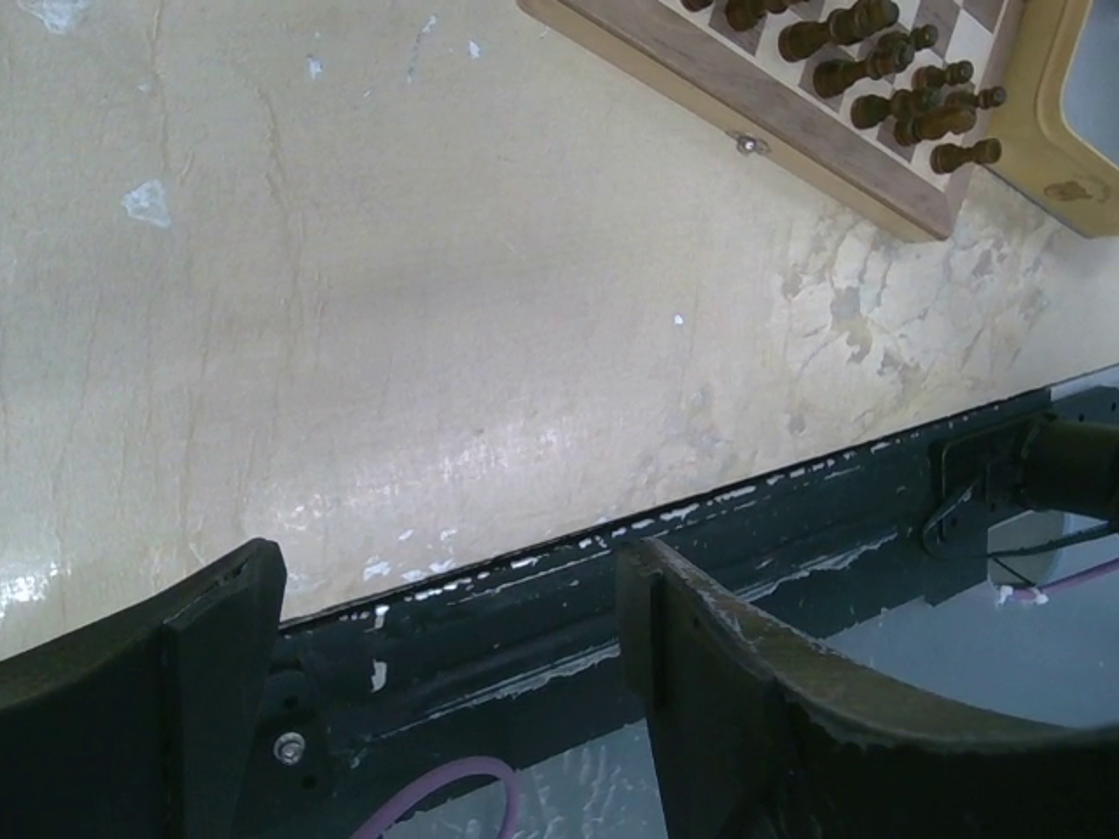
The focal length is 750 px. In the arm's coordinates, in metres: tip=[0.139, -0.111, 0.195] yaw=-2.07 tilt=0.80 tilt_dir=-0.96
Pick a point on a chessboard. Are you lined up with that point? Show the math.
Chessboard: pixel (717, 69)
Where the gripper would land if lowered straight down: (291, 432)
Offset right in the image ≈ 0.196 m
Offset up in the image ≈ 0.167 m
Image right, in the arm's axes = (cos(yaw), sin(yaw)) = (cos(-2.07), sin(-2.07)) = (-0.479, -0.878)
Image up, in the arm's axes = (-sin(yaw), cos(yaw)) = (0.878, -0.479)
Move = offset right × image right + offset up × image up = 0.196 × (-0.479, -0.878) + 0.167 × (0.878, -0.479) = (0.053, -0.252) m
Target = tip + move = (0.139, -0.111) + (0.053, -0.252) = (0.192, -0.363) m
Length of the move = √(0.053² + (-0.252)²) = 0.258 m
Lined up (within 0.02 m)? 0.258 ≥ 0.02, so no
